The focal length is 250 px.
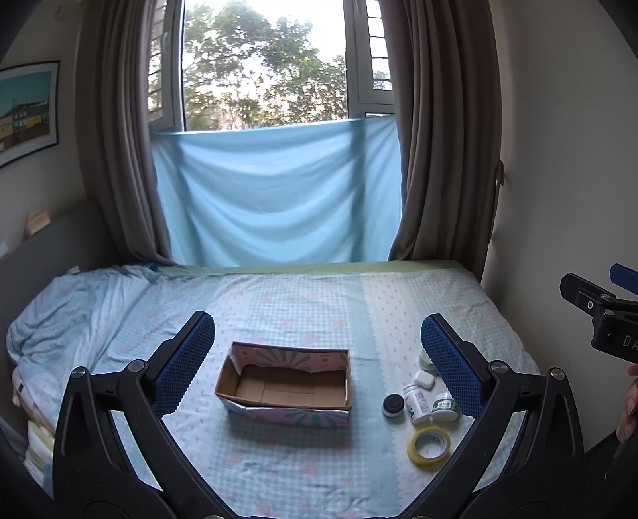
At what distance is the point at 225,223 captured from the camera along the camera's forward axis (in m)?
1.24

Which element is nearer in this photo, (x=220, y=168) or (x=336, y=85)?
(x=336, y=85)

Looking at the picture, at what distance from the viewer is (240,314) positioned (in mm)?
834

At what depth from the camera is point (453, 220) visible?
100.3cm

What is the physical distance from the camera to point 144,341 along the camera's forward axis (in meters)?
0.68

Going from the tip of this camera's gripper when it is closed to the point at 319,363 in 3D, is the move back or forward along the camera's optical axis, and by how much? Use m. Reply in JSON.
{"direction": "forward", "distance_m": 0.470}

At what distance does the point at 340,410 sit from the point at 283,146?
1.05 meters

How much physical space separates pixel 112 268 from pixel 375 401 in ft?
4.39

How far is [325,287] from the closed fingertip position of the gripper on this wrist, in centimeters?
83.0

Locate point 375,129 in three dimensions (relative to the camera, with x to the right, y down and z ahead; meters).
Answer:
(0.261, -0.532, 1.033)

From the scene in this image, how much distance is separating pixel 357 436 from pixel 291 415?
166 millimetres

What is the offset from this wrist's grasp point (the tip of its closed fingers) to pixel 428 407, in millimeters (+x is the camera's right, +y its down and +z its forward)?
(263, 358, 324)

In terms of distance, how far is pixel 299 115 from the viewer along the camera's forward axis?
3.436 feet

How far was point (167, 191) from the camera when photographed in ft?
3.81

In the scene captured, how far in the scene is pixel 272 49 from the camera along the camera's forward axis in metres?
0.89

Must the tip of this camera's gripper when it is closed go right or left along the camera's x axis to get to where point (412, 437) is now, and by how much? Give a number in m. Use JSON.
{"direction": "right", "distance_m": 0.220}

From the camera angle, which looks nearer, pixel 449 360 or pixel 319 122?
pixel 449 360

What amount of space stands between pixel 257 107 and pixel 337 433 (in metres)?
1.29

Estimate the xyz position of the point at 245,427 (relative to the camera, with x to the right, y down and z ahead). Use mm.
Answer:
(-182, 452, 463)

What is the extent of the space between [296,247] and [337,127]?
0.64 meters

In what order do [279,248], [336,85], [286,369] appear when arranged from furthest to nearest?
[279,248] > [336,85] > [286,369]

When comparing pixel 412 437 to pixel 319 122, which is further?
pixel 319 122

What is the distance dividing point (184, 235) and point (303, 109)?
952mm

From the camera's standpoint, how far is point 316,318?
809mm

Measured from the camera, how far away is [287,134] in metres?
1.05

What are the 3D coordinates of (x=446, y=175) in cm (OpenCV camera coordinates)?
(53.5, -28.9, 90.6)

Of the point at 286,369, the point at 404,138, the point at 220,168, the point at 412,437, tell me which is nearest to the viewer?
the point at 412,437
